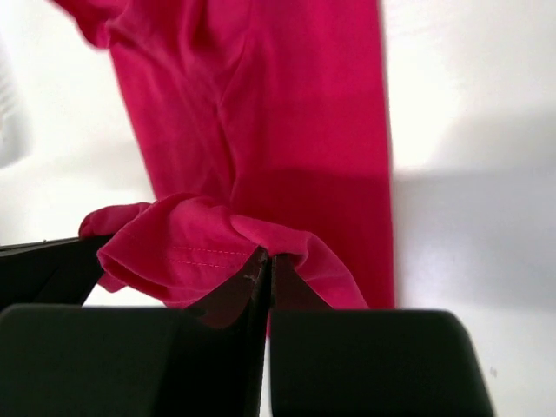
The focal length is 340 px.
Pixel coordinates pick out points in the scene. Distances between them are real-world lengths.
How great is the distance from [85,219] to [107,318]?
0.740 ft

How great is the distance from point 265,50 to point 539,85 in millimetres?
144

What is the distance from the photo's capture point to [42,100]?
1.183 ft

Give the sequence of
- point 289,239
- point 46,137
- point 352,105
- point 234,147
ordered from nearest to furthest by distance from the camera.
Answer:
point 289,239 → point 352,105 → point 234,147 → point 46,137

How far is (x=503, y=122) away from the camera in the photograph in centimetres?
16.5

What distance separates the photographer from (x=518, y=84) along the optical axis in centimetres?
15.8

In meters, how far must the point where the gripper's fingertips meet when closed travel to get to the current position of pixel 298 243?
0.013

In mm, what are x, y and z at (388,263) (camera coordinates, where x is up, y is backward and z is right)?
(-36, -211, 64)

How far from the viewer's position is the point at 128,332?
33mm

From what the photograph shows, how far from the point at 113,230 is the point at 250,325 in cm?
21.7

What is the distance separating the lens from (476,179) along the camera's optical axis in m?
0.177

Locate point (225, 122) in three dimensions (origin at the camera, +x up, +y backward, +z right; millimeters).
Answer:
(57, -230, -41)

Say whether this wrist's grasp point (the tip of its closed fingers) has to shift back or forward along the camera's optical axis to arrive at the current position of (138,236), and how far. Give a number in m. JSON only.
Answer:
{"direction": "forward", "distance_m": 0.026}

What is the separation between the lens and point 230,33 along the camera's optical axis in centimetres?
20.9

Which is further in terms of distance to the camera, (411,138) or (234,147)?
(234,147)

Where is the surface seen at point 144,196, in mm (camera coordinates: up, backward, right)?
(9, -318, -132)

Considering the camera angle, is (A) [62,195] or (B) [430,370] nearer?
(B) [430,370]

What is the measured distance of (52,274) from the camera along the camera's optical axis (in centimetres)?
20.4

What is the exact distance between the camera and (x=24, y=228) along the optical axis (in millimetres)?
472

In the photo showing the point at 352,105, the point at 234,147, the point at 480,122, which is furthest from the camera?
the point at 234,147

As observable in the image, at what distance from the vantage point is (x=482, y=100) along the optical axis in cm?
16.6

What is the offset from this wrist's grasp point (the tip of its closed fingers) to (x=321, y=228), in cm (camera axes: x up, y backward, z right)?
(0.4, -7.5, 3.0)

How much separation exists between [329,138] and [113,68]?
191 millimetres

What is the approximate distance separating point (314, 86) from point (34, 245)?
19.5cm

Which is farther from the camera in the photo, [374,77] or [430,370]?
[374,77]

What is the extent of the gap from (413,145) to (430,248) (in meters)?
0.061

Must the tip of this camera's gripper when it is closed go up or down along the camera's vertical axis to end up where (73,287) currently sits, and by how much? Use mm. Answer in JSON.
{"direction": "down", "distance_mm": 33}
